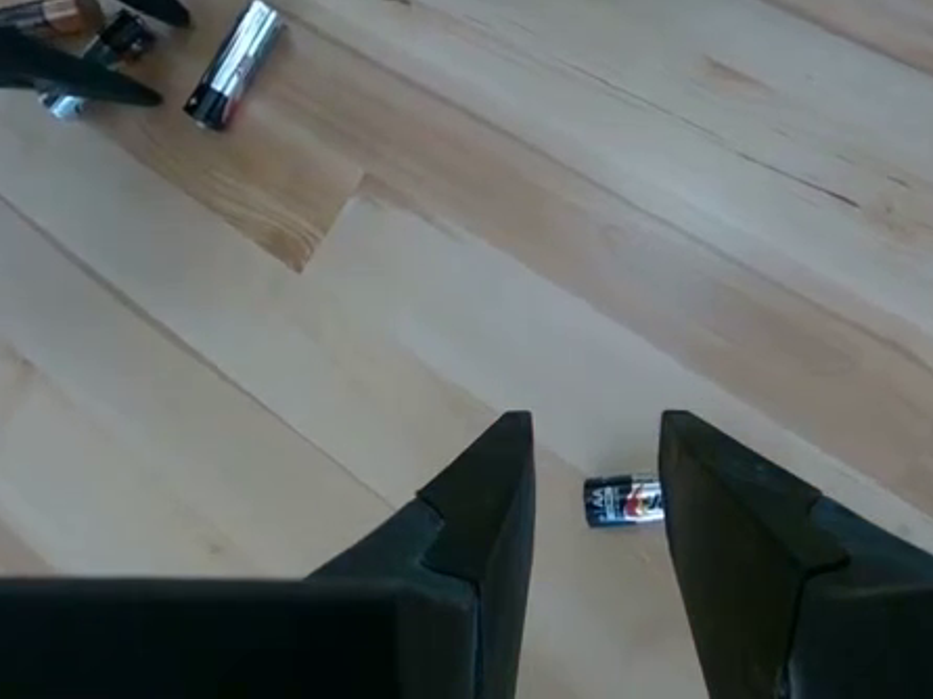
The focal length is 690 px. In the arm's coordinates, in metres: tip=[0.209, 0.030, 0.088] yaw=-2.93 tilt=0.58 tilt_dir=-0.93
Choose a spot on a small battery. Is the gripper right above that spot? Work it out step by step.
Small battery: at (624, 499)
Spot straight below the gripper: (649, 445)
Error right in the picture ≈ -0.006 m
Error up in the picture ≈ -0.015 m
Picture right, in the arm's axes = (cos(yaw), sin(yaw)) = (cos(-2.93), sin(-2.93)) = (-0.978, -0.210)
Picture up, in the arm's axes = (-sin(yaw), cos(yaw)) = (0.210, -0.978)
Move = error right · picture right + error up · picture up = -0.006 · (-0.978, -0.210) + (-0.015) · (0.210, -0.978) = (0.003, 0.016) m
Goal = tip + move = (0.209, 0.030) + (0.003, 0.016) = (0.212, 0.046) m
Distance to move = √(0.003² + 0.016²) = 0.016 m
Lined up (within 0.02 m)? 0.016 < 0.02, so yes
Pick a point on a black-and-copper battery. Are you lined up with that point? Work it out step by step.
Black-and-copper battery: at (252, 38)
Spot straight below the gripper: (649, 445)
Error right in the picture ≈ -0.137 m
Error up in the picture ≈ 0.145 m
Picture right, in the arm's axes = (cos(yaw), sin(yaw)) = (cos(-2.93), sin(-2.93)) = (-0.978, -0.210)
Picture up, in the arm's axes = (-sin(yaw), cos(yaw)) = (0.210, -0.978)
Move = error right · picture right + error up · picture up = -0.137 · (-0.978, -0.210) + 0.145 · (0.210, -0.978) = (0.164, -0.113) m
Goal = tip + move = (0.209, 0.030) + (0.164, -0.113) = (0.373, -0.083) m
Distance to move = √(0.164² + (-0.113)²) = 0.199 m
Lined up (within 0.02 m)? 0.199 ≥ 0.02, so no
